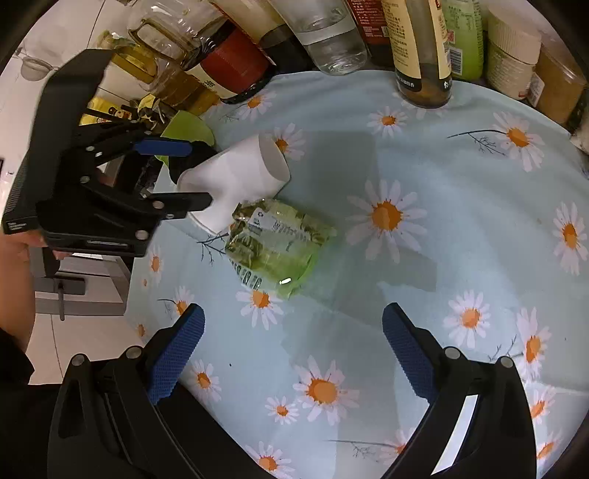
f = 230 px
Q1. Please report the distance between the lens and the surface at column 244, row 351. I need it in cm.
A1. Its depth is about 20.6 centimeters.

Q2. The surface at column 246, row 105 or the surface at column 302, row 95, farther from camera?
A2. Farther: the surface at column 246, row 105

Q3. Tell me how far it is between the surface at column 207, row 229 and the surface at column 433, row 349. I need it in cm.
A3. Around 20.0 centimeters, point to point.

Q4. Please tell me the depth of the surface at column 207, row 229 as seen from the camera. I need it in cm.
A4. About 20.5 centimeters.

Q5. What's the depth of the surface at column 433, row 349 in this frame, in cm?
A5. Looks like 6.8 centimeters.

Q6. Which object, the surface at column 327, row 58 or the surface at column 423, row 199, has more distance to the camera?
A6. That would be the surface at column 327, row 58.

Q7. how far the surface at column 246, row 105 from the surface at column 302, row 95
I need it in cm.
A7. Roughly 8.4 centimeters.

